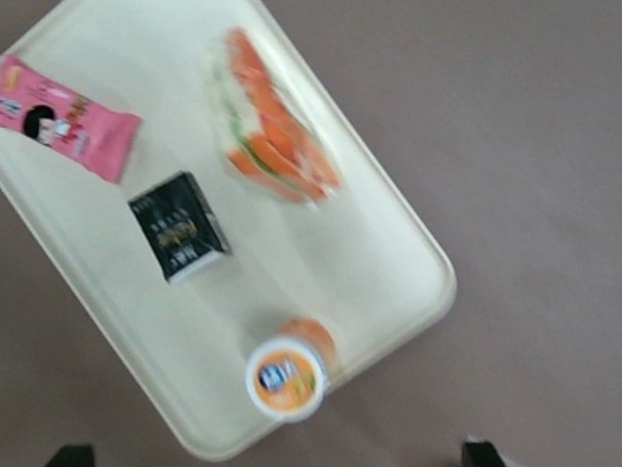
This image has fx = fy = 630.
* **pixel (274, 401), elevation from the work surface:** 8.3 cm
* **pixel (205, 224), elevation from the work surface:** 2.9 cm
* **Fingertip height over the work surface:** 34.5 cm
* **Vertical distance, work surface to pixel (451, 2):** 0.0 cm
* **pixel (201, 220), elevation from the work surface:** 2.9 cm
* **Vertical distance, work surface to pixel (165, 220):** 3.1 cm
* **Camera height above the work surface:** 49.4 cm
